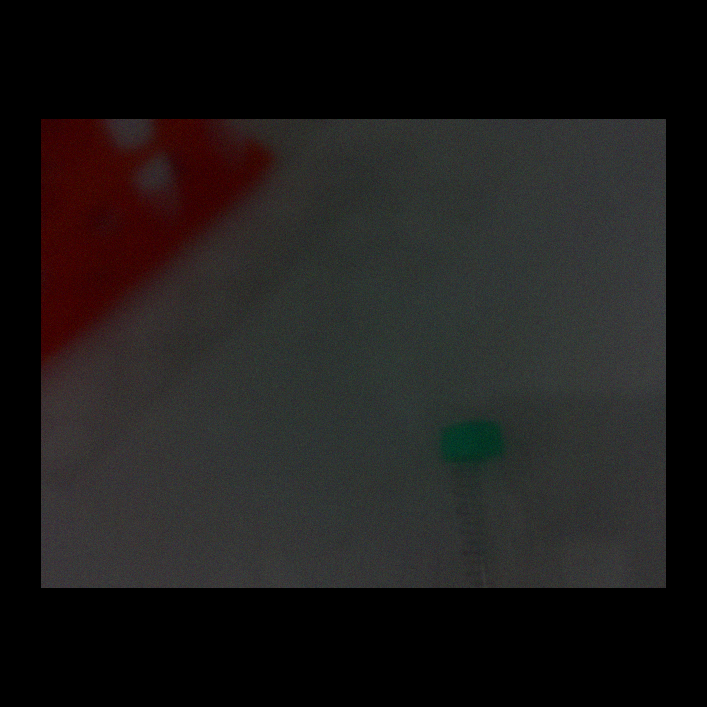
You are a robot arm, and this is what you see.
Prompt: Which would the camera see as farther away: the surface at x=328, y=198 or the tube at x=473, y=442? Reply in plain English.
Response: As for the surface at x=328, y=198 and the tube at x=473, y=442, the farther away is the surface at x=328, y=198.

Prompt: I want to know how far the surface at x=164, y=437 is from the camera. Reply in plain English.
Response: In this image, the depth of the surface at x=164, y=437 is roughly 23.9 centimetres.

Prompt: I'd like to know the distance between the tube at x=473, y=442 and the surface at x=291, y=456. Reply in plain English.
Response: The surface at x=291, y=456 lies at a distance from the tube at x=473, y=442 of about 7.2 centimetres.

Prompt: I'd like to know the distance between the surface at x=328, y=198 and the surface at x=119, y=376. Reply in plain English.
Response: Straight-line distance, the surface at x=328, y=198 to the surface at x=119, y=376: 12.7 centimetres.

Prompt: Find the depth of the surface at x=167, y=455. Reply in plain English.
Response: The surface at x=167, y=455 lies at roughly 23.6 centimetres from the camera.

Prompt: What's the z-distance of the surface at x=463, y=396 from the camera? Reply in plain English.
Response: The distance between the lens and the surface at x=463, y=396 is 25.0 centimetres.

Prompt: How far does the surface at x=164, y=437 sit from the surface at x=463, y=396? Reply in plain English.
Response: The surface at x=164, y=437 lies at a distance from the surface at x=463, y=396 of about 12.4 centimetres.

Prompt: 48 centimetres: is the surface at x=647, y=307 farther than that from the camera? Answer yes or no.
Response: no

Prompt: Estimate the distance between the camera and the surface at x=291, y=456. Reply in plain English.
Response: The distance between the camera and the surface at x=291, y=456 comes out to 23.7 centimetres.

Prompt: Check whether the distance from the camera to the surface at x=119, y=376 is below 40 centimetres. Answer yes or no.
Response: yes

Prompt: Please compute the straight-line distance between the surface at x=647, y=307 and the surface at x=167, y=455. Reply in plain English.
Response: Between the surface at x=647, y=307 and the surface at x=167, y=455, the distance is 21.8 centimetres.

